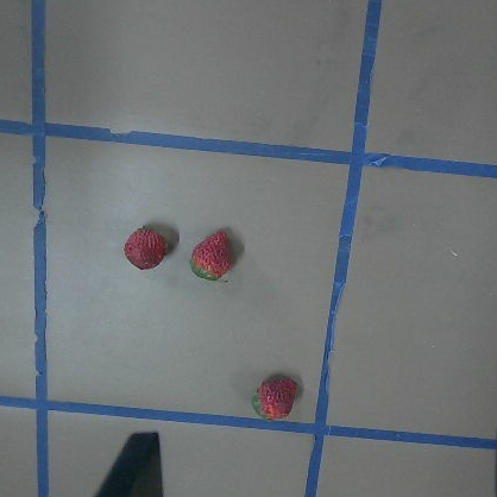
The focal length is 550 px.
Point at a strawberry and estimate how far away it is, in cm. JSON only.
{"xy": [145, 247], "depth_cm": 41.3}
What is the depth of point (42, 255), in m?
0.443
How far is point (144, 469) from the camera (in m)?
0.129
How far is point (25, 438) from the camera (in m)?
0.487
